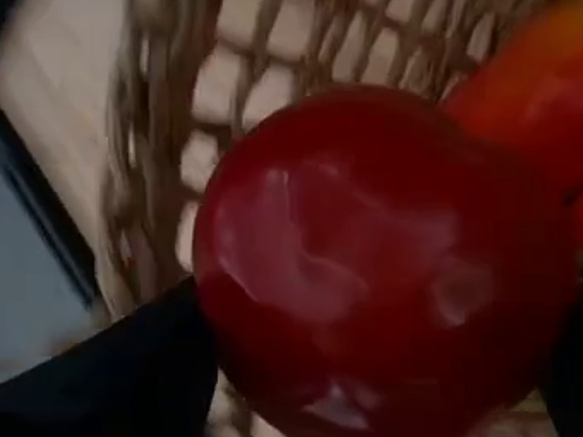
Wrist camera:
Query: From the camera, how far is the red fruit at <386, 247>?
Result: Close to 7.7 cm.
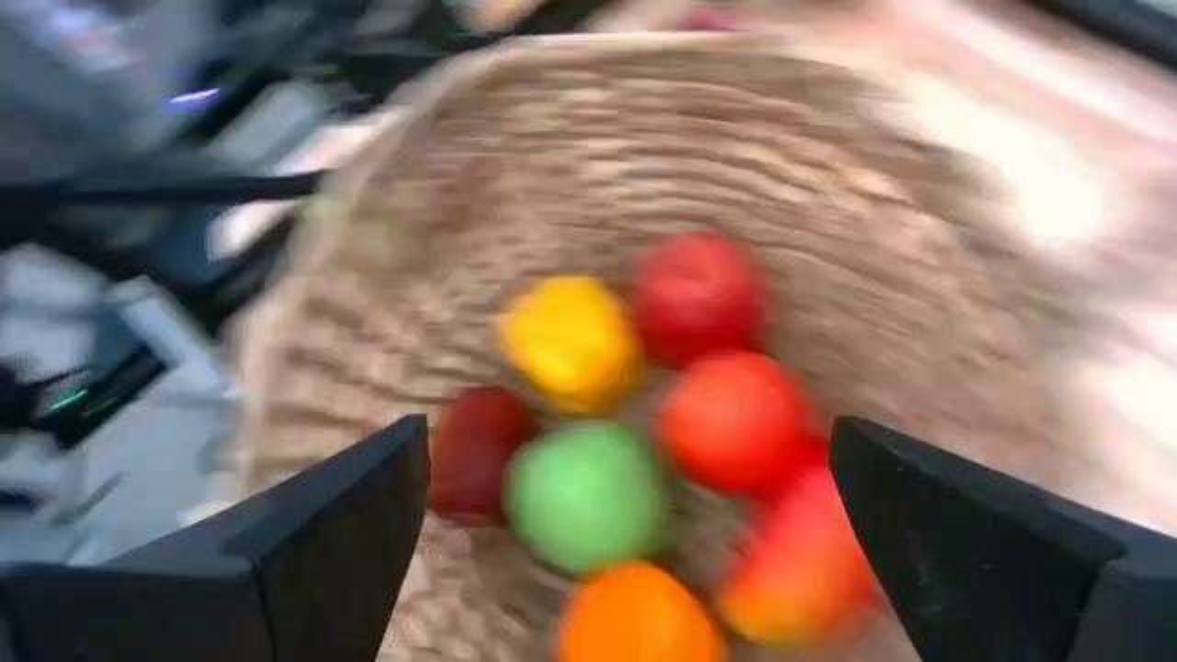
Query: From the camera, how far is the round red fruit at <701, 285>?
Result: Close to 31.2 cm.
